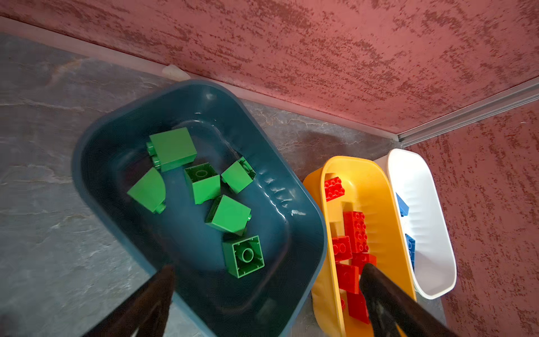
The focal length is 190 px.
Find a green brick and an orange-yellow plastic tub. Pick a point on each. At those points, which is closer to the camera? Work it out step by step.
Green brick: at (203, 179), depth: about 21.0 cm
Orange-yellow plastic tub: at (367, 197), depth: about 35.6 cm
Depths: 21.0 < 35.6
Closer: green brick
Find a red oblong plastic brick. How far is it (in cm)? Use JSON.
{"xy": [341, 241], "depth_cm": 29.7}
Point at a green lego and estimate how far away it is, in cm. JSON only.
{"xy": [171, 146], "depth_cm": 20.4}
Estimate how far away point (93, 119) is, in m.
0.20
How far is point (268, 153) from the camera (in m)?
0.23
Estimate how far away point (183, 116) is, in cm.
23.4
